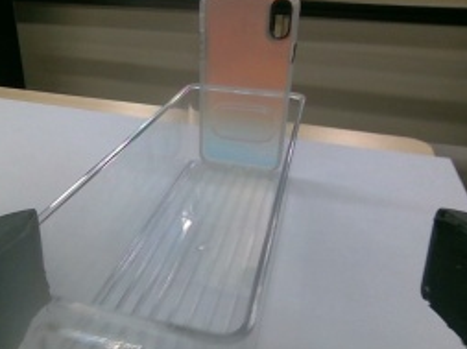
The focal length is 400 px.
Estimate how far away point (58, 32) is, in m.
1.611
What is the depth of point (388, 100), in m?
1.426
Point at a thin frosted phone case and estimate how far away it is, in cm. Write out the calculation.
Pixel: (248, 13)
Opposite edges: (202, 77), (290, 77)
Size in pixels = 290 − 202 = 88 px
Real size ≈ 7.1 cm
Distance = focal length × real size ÷ size in pixels = 400 × 7.1 ÷ 88 = 32.3 cm
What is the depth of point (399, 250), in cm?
26.8
